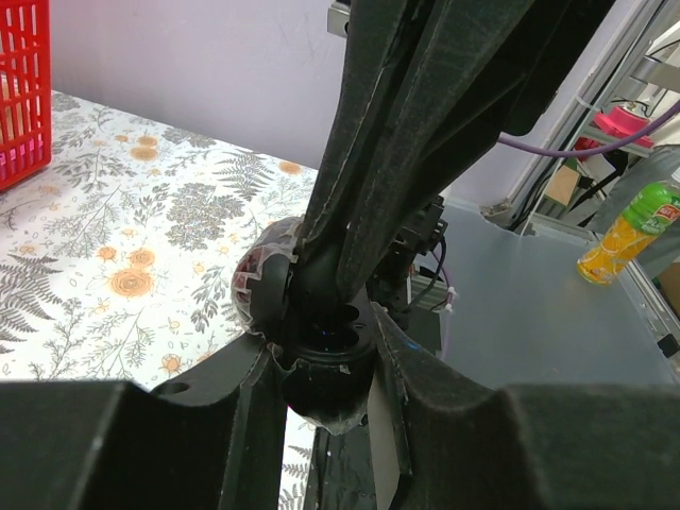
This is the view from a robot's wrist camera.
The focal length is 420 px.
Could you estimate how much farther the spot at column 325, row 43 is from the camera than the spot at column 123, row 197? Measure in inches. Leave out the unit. 4
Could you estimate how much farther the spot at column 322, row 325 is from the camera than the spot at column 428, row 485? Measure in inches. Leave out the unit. 2
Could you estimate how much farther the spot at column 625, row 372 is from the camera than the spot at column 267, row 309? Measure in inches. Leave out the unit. 19
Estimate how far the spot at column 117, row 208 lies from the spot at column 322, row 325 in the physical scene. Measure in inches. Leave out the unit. 21
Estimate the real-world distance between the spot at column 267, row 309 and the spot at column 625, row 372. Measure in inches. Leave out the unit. 26
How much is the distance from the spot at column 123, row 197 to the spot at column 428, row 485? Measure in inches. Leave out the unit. 24
